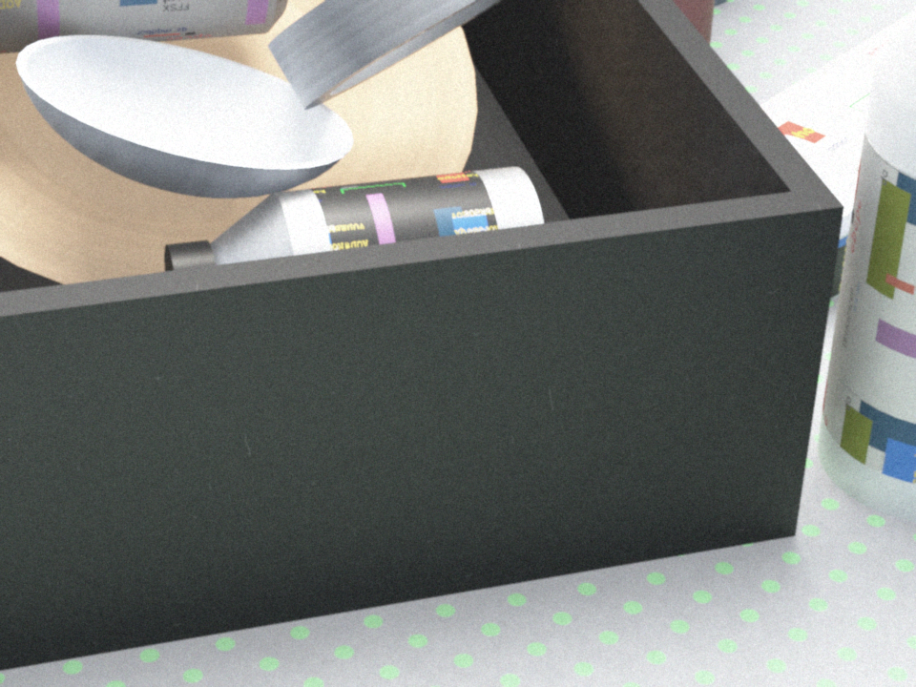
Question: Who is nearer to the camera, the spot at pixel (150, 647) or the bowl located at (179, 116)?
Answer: the spot at pixel (150, 647)

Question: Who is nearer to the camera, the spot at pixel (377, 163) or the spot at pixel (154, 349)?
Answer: the spot at pixel (154, 349)

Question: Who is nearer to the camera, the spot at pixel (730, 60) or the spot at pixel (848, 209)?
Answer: the spot at pixel (848, 209)

